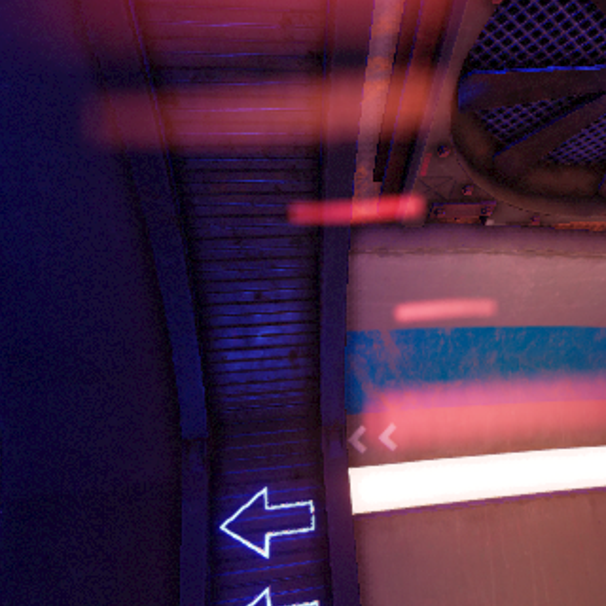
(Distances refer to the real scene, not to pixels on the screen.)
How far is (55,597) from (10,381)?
10.2ft

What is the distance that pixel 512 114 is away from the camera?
275 inches

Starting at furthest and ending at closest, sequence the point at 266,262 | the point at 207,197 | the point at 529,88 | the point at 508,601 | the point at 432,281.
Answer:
1. the point at 508,601
2. the point at 432,281
3. the point at 266,262
4. the point at 207,197
5. the point at 529,88

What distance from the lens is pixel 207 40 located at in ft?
19.8

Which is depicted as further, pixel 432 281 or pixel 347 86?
pixel 432 281

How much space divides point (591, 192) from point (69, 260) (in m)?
7.43

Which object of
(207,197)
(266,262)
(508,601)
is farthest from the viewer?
(508,601)

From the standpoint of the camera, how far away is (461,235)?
9138mm

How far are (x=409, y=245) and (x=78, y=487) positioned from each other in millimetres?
6185

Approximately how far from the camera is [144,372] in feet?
32.6

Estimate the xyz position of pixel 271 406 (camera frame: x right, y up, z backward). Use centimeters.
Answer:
(-41, -163, -1010)

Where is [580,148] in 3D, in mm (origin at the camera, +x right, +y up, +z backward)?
(3788, 2109, -7626)

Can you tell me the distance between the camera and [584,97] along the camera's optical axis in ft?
21.8

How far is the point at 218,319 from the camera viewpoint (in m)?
9.30

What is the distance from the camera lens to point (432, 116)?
6074 millimetres

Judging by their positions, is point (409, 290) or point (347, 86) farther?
point (409, 290)

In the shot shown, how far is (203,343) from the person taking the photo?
9.54 m

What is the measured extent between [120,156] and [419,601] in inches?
317

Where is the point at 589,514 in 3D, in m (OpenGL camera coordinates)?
(5.40, -3.95, -10.83)

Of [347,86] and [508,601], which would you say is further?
[508,601]

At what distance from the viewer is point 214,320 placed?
9313 mm

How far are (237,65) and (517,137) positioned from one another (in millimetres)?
3622

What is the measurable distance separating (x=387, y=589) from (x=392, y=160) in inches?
273
